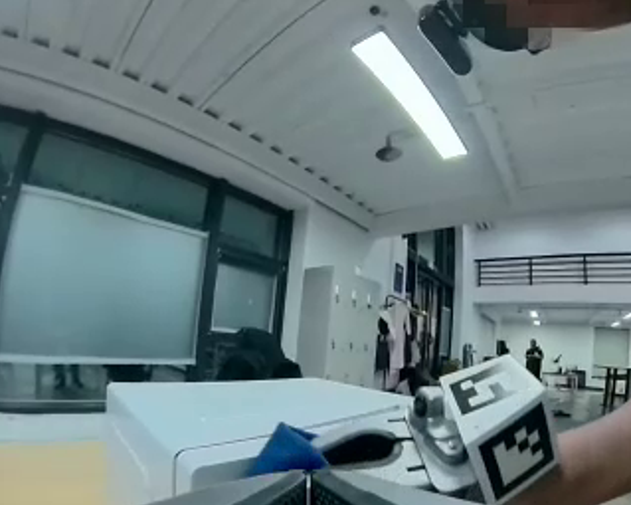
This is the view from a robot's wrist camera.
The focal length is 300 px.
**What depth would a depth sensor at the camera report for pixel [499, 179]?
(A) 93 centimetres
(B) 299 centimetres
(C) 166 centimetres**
(B)

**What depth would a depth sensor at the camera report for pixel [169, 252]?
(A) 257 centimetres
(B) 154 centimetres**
(A)

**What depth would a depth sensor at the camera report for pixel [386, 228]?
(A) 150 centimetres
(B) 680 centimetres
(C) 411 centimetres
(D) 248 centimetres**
(C)

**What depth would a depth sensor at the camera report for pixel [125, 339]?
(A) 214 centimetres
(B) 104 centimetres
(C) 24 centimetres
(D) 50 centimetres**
(A)

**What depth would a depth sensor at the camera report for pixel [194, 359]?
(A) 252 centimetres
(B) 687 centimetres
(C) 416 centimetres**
(A)

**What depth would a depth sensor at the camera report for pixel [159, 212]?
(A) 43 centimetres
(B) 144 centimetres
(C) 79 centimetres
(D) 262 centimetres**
(D)

